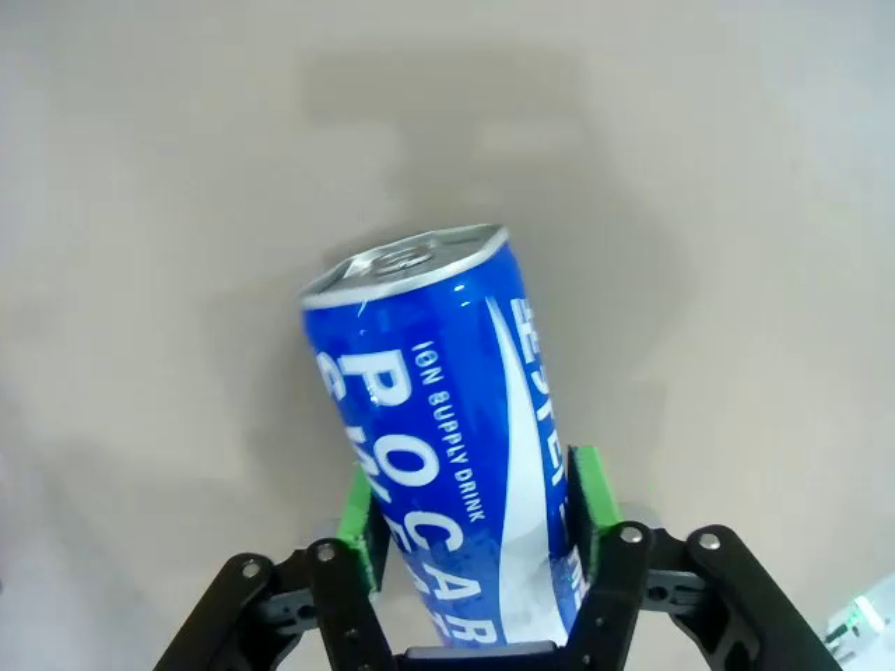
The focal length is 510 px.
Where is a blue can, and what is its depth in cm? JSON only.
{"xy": [421, 327], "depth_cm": 9.4}
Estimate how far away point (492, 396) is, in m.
0.102
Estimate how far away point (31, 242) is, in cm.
12.4
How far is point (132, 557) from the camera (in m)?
0.168
